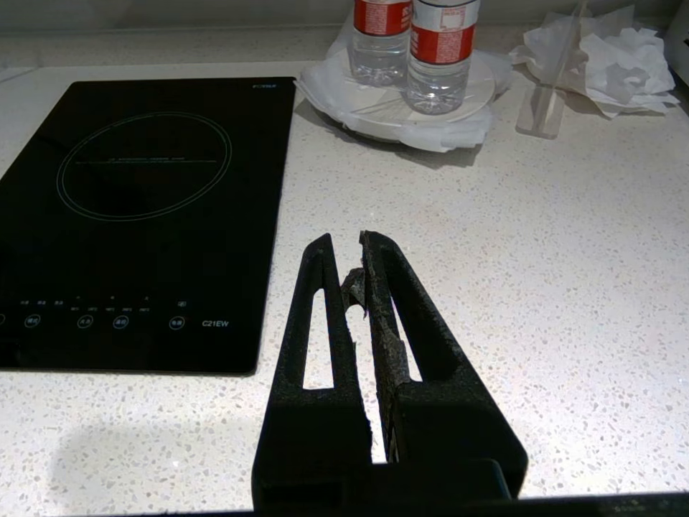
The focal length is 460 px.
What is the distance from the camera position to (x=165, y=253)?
0.412 metres

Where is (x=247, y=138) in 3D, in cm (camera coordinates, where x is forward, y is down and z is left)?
(52.5, -13.6, 11.2)

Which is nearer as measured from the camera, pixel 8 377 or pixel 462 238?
pixel 8 377

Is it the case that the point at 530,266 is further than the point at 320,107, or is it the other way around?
the point at 320,107

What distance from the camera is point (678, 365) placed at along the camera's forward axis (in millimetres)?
350

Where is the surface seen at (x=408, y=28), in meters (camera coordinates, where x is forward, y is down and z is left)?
(0.508, -0.251, -0.069)

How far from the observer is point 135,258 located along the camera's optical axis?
409mm

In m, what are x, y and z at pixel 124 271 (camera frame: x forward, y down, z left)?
(0.400, 0.011, 0.196)

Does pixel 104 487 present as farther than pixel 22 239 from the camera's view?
No

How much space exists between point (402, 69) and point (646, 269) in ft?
1.065

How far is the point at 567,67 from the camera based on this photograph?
0.540m

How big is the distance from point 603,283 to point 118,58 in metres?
0.661

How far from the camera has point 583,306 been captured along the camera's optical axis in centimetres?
38.3

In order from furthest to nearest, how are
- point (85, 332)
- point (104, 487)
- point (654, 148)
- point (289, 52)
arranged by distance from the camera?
point (289, 52)
point (654, 148)
point (85, 332)
point (104, 487)

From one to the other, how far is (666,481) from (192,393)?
31.7 cm

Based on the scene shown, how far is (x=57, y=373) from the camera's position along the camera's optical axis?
339mm

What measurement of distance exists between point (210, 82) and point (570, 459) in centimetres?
57.0

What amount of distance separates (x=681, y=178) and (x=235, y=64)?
54.8 centimetres

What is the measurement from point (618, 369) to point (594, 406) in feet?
0.127

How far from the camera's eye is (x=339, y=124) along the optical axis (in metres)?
0.546

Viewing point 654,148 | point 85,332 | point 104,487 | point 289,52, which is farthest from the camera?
point 289,52

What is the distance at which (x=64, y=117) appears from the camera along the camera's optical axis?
22.01 inches

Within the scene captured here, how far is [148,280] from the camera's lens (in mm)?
393
